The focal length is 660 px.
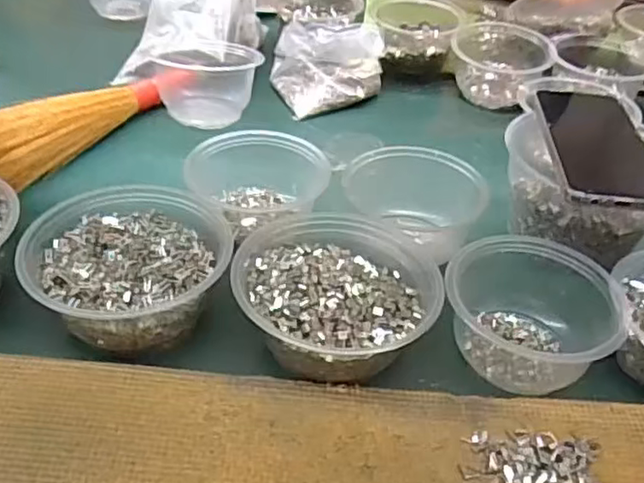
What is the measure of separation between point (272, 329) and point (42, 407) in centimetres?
14.4

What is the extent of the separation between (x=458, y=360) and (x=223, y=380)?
159 millimetres

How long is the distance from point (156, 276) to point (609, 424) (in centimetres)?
30.3

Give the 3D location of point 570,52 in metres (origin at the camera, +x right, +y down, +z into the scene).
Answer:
(0.298, -0.227, 0.789)

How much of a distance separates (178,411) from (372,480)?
12.4cm

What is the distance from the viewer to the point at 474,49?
0.836 metres

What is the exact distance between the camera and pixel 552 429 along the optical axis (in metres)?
0.404

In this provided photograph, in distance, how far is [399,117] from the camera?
0.723 meters

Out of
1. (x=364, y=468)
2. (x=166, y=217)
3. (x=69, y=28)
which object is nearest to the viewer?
(x=364, y=468)

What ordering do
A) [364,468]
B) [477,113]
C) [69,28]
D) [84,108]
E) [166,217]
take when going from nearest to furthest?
1. [364,468]
2. [166,217]
3. [84,108]
4. [477,113]
5. [69,28]

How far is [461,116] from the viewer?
725 millimetres

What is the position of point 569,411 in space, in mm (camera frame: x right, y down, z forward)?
(157, 108, 417)

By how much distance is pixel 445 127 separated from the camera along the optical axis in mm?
707

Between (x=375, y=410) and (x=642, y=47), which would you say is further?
(x=642, y=47)

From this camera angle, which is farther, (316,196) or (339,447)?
(316,196)

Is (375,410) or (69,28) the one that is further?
(69,28)

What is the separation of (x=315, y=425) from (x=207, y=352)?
4.10 inches

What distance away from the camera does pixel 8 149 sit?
0.554 m

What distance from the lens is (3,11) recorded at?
952 millimetres

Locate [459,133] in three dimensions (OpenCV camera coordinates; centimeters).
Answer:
(14.7, -11.5, 69.9)

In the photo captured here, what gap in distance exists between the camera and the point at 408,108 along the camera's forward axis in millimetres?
739

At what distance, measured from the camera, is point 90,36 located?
97.9 centimetres

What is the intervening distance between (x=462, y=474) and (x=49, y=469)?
0.232 metres
